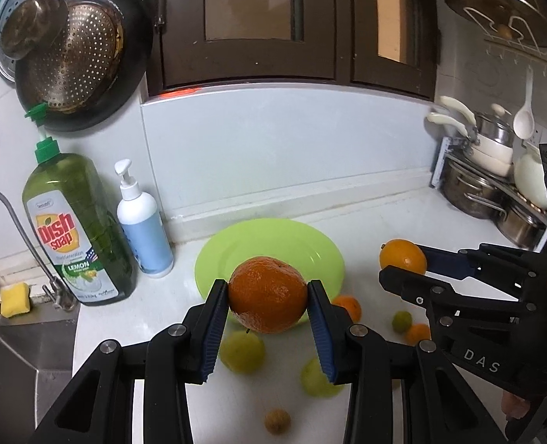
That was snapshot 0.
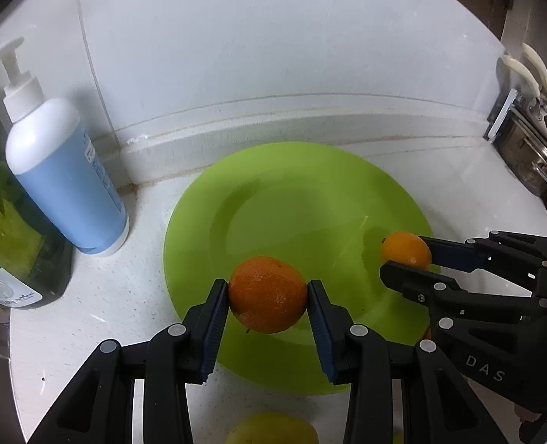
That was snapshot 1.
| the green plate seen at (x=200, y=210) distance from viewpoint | 18.0 cm. |
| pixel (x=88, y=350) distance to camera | 12.0 cm. |
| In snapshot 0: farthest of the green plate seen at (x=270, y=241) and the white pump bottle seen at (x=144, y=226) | The green plate. |
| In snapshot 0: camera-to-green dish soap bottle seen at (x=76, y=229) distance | 20.8 cm. |
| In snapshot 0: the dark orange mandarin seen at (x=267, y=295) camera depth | 9.9 cm. |
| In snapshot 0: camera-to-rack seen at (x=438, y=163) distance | 55.3 cm. |
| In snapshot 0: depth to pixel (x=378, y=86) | 46.5 cm. |
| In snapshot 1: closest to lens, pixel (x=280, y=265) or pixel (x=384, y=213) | Pixel (x=280, y=265). |
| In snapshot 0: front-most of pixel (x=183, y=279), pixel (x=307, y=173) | Pixel (x=183, y=279). |
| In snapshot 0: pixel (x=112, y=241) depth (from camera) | 26.6 cm. |
